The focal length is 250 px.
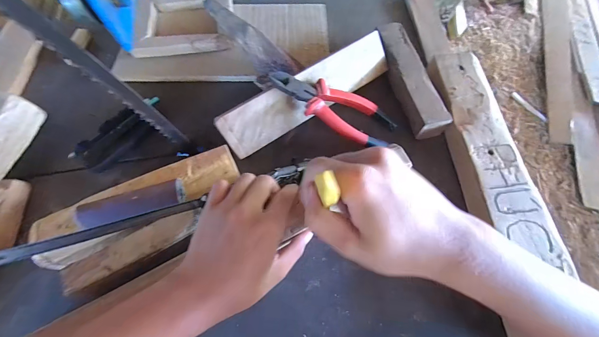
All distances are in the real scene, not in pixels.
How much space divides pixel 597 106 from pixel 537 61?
354mm

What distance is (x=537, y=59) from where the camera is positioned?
1.39 meters

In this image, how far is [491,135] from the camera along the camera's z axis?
327mm

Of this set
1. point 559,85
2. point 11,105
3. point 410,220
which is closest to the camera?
point 410,220

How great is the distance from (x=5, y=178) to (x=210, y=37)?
32.3 centimetres

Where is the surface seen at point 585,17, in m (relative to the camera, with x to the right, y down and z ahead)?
(1.566, -0.829, 1.390)

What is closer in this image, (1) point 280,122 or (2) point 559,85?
(1) point 280,122

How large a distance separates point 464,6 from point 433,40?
4.707 ft

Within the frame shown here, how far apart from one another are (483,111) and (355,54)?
0.19 meters

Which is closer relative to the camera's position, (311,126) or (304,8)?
(311,126)

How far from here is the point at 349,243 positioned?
0.17 meters

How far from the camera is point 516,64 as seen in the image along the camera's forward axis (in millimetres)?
1399

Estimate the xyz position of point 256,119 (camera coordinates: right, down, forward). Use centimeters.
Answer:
(-5.5, -6.3, 32.7)

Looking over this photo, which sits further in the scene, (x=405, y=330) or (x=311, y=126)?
(x=311, y=126)

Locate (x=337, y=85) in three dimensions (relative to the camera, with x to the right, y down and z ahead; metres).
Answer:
(0.054, -0.118, 0.362)

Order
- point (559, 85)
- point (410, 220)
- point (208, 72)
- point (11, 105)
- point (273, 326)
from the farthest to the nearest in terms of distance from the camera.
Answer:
point (559, 85), point (208, 72), point (11, 105), point (273, 326), point (410, 220)

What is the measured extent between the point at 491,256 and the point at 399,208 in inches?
2.74

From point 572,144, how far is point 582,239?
450mm

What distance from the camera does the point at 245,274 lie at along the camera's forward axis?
208mm

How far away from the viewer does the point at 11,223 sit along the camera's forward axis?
12.03 inches

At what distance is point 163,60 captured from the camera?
0.43 metres

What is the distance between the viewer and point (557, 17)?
1.43 metres

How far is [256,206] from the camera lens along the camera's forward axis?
0.23 metres
